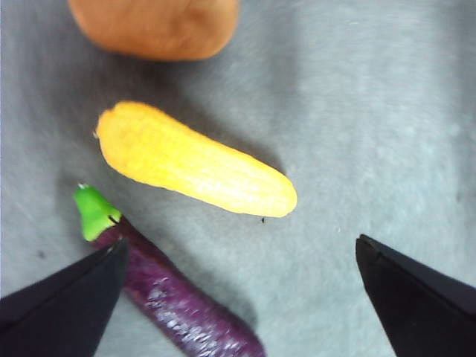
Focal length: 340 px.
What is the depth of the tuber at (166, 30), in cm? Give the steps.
Physical span: about 8.7 cm
Edges: (81, 30), (234, 30)
Apparent span = 234 - 81 = 153 px
Distance from the camera = focal length * physical span / apparent span = 340 * 8.7 / 153 = 19.3 cm
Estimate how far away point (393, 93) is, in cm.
28.4
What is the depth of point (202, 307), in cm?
21.2
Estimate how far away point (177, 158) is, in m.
0.197
